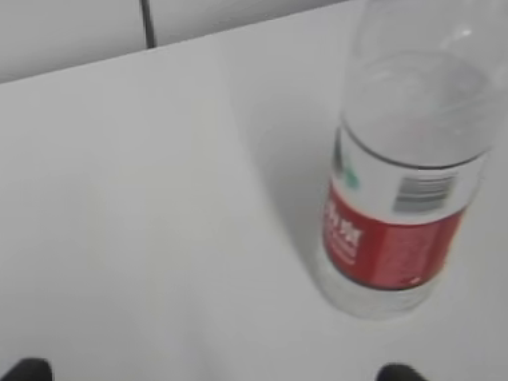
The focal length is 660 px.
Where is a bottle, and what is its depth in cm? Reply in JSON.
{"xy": [440, 52], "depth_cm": 22.2}
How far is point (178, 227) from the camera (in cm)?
39.2
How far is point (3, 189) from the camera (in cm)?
42.4
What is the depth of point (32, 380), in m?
0.106
